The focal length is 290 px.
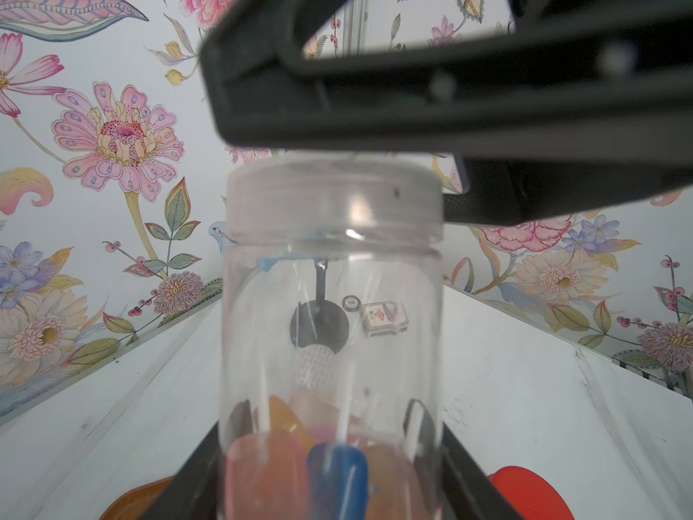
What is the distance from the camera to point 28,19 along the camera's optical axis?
10.96 inches

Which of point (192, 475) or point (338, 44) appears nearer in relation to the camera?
point (192, 475)

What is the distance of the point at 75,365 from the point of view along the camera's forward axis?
418mm

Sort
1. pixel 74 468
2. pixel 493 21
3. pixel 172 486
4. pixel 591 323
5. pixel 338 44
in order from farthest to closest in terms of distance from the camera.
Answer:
pixel 338 44 → pixel 591 323 → pixel 493 21 → pixel 74 468 → pixel 172 486

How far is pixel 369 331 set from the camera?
2.40 inches

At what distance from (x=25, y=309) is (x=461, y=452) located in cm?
52.2

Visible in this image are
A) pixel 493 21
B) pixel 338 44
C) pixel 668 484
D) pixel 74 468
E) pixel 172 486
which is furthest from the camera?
pixel 338 44

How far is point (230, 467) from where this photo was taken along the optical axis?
2.52 inches

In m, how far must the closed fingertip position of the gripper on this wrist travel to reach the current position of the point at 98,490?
0.387

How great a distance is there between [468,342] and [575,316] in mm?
253

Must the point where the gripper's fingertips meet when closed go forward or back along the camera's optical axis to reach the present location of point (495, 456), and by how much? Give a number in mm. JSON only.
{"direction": "forward", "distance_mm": 286}

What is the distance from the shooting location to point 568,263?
1.904 feet

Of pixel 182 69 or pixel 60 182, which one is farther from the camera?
pixel 182 69

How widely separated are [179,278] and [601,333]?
31.65 inches

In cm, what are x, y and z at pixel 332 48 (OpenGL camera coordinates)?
(-3.2, 43.7, -63.2)

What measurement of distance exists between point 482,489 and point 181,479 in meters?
0.065

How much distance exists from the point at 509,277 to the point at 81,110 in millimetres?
776

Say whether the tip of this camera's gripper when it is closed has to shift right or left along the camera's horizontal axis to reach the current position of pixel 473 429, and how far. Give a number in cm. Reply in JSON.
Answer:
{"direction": "right", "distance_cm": 17.4}

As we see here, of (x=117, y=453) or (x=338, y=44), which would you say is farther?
(x=338, y=44)

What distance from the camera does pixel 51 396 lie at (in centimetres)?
38.1

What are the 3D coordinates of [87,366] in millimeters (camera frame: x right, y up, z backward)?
(-406, -156, -434)

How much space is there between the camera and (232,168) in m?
0.532

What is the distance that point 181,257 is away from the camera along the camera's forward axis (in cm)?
50.8

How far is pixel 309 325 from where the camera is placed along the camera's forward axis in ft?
0.192

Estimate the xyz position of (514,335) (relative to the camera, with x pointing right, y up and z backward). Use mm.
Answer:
(304, -128, -553)

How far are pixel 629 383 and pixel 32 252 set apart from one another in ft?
2.869

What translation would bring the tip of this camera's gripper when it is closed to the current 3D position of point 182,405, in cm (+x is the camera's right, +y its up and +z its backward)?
(-22.0, -13.7, -29.2)
